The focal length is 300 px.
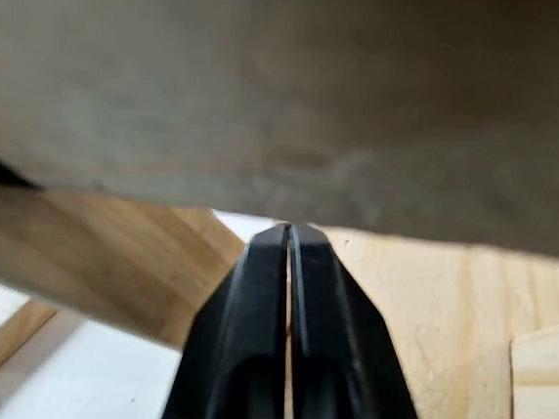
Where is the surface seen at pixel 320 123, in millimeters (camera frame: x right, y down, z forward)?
(7, -15, 52)

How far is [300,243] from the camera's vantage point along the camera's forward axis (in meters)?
0.079

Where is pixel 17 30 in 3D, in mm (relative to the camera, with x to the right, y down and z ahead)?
(-38, -26, 43)

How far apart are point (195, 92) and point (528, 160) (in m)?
0.055

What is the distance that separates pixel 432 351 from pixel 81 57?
0.137 metres

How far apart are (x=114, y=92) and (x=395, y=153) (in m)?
0.047

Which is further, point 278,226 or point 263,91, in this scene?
point 278,226

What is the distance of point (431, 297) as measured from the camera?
12.8 cm

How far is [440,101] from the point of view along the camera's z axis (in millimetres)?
47

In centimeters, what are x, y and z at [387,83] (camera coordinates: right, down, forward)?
(1.7, -2.0, 4.7)

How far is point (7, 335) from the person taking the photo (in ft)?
0.564

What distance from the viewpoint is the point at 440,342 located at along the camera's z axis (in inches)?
4.53

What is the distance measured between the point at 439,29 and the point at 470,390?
0.383 feet

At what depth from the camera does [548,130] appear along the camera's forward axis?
0.045m

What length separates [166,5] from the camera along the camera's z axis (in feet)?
0.145

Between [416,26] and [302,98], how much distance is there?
1.8 centimetres

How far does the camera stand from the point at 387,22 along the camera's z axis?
43 millimetres

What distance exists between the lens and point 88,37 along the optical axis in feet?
0.156

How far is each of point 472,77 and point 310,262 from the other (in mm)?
47

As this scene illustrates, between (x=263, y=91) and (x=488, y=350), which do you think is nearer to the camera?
(x=263, y=91)
